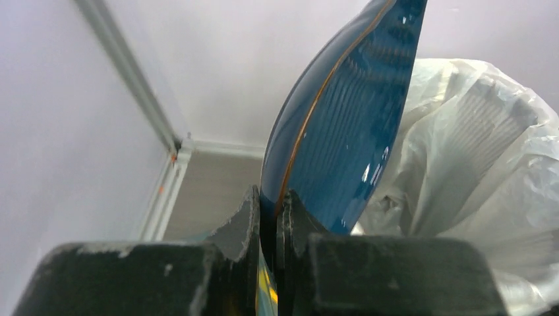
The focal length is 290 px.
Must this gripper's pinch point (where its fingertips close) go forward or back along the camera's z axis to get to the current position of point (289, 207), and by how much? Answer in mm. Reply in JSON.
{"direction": "back", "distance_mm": 39}

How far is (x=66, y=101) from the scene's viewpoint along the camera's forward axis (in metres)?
0.38

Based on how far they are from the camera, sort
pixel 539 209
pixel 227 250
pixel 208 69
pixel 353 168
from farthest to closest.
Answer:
pixel 208 69 > pixel 539 209 > pixel 353 168 > pixel 227 250

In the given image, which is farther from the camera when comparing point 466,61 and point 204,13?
point 204,13

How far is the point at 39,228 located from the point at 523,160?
1.883 feet

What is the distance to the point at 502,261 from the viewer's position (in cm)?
26.0

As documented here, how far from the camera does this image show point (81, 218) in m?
0.44

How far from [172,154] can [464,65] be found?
23.35 inches

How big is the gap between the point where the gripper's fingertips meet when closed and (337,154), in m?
0.07

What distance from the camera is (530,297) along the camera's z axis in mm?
217

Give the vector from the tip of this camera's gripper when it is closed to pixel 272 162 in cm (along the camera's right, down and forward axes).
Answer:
(0.0, -1.7, -3.4)

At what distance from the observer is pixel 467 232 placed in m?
0.32

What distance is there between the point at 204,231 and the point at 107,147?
22.7cm

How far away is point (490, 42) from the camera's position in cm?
38.3

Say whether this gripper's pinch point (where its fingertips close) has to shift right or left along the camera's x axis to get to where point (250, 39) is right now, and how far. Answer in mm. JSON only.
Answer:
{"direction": "left", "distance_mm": 40}

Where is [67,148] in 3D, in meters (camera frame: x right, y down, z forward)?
(-0.295, -0.014, 0.393)

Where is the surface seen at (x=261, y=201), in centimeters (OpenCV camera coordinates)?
(-0.7, 1.8, 11.7)

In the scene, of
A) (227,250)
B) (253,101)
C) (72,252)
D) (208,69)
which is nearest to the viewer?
(72,252)

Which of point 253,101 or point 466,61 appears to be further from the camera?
point 253,101

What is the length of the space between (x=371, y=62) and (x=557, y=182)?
0.763 ft

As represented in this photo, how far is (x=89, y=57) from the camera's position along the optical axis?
0.41 metres

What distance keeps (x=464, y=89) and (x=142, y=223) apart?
0.61 m

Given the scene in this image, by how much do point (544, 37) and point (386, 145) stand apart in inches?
12.90

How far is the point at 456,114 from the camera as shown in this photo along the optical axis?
13.97 inches

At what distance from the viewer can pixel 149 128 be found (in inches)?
23.43

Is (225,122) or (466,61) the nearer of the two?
(466,61)

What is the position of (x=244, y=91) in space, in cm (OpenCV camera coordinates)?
(-6.4, -12.3, 51.9)
